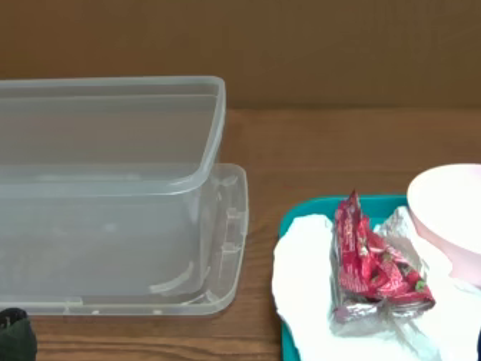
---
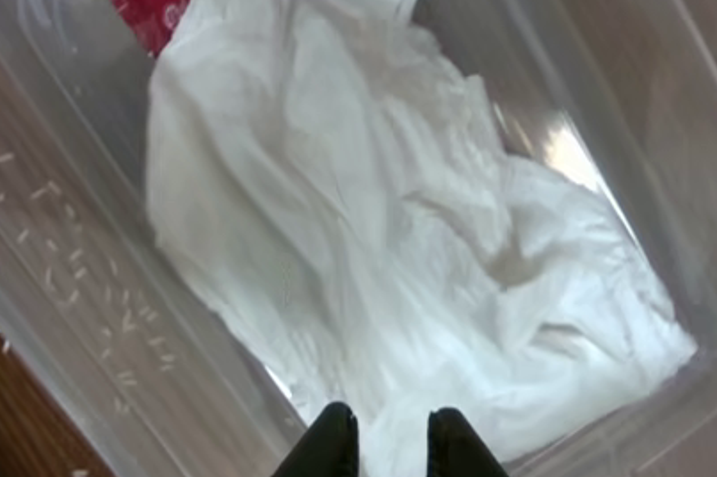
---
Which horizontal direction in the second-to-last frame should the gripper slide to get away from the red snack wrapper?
left
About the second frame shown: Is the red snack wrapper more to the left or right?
left
